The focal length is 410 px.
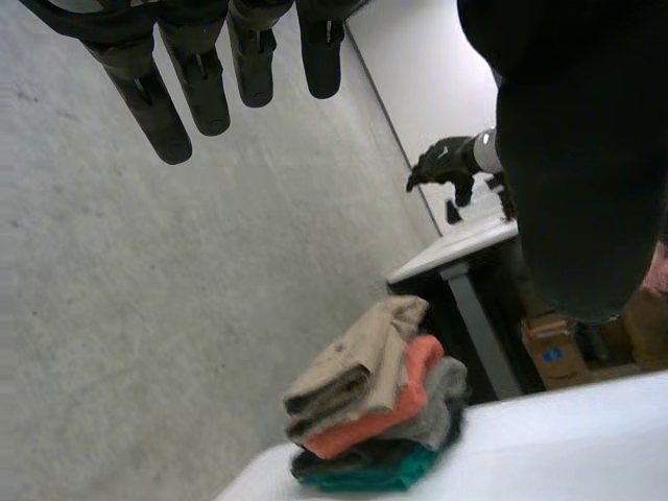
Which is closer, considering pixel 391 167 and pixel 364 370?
pixel 364 370

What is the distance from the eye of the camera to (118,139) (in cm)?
89.1

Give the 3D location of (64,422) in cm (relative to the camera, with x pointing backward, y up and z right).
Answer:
(-62.1, -25.8, -41.5)

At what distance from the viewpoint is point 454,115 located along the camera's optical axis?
7.933ft

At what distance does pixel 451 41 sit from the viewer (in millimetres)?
2349

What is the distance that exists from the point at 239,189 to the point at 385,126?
1.599 metres

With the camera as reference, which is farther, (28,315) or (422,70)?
(422,70)

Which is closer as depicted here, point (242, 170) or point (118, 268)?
point (118, 268)

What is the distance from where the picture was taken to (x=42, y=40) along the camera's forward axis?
2.714 feet

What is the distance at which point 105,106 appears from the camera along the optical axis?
89.4 cm

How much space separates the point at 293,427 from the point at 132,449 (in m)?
0.323

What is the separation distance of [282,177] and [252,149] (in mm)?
141

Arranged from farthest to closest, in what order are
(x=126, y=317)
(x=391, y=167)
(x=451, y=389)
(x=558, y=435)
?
(x=391, y=167) → (x=126, y=317) → (x=451, y=389) → (x=558, y=435)

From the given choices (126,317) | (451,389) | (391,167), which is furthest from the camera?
(391,167)

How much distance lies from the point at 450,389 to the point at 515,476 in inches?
6.25

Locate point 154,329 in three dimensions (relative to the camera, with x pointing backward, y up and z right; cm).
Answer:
(-80.2, -14.8, -35.4)

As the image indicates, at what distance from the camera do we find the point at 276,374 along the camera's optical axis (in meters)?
1.031

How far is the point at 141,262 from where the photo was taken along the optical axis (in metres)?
0.828

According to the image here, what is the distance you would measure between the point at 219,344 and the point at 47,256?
381 mm

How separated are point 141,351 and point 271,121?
95.5 centimetres

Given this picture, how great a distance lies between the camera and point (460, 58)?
7.691 feet

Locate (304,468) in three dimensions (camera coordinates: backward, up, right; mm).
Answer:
(-620, -326, -47)

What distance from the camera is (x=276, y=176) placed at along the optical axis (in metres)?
1.343
